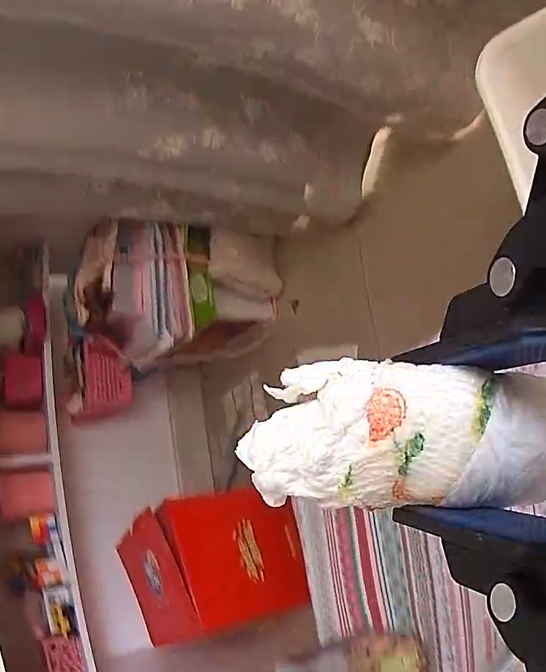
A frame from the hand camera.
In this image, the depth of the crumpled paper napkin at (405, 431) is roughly one hundred two millimetres.
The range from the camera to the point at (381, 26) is five hundred three millimetres.
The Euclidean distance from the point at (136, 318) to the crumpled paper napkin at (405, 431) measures eight hundred sixty-three millimetres.
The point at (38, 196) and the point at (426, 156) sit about six hundred four millimetres from each other.
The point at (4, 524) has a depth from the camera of nine hundred five millimetres.
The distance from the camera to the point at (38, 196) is six hundred ninety-seven millimetres.
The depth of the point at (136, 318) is nine hundred sixteen millimetres.
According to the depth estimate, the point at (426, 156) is seven hundred fifty-four millimetres from the camera.
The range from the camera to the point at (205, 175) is seven hundred eight millimetres.
